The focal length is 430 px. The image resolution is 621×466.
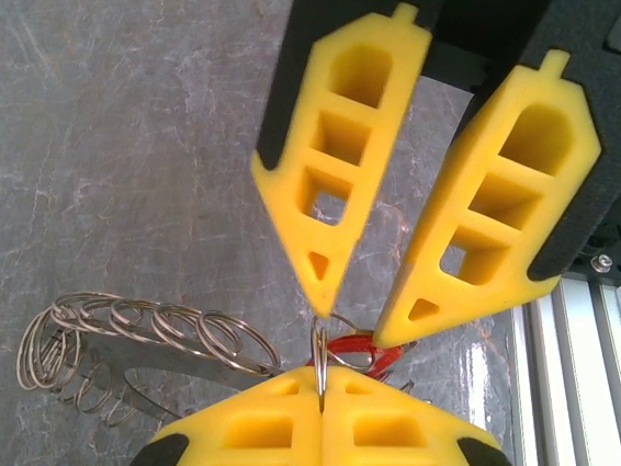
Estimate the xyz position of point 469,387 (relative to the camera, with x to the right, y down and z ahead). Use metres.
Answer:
(0.099, 0.097, 0.268)

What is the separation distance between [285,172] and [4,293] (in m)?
0.29

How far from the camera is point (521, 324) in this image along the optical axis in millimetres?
293

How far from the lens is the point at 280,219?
90 mm

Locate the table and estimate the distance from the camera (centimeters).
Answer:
(102, 129), 37.9 centimeters

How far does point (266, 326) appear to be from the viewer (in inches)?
11.24

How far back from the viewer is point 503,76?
8.0cm

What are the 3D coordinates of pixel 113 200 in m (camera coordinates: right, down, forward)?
(-0.153, -0.026, 0.337)

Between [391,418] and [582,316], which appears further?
[582,316]

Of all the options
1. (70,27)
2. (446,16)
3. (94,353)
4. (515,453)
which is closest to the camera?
(446,16)

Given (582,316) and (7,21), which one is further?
(7,21)

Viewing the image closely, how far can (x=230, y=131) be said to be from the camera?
38.5 centimetres

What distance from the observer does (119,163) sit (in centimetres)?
35.8

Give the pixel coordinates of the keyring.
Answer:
[213, 339]

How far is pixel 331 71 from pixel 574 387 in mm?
283

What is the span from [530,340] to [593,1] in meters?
0.27

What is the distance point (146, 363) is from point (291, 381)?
216mm

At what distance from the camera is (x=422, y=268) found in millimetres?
86

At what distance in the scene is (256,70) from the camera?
0.43 metres
